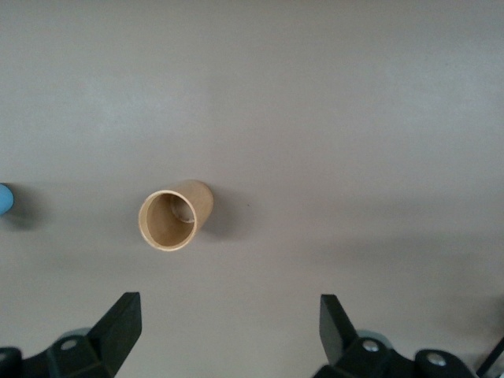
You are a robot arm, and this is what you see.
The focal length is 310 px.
Am I, at my fingertips, closer than 690 mm to the tan cup seen at column 175, row 216?
Answer:
yes
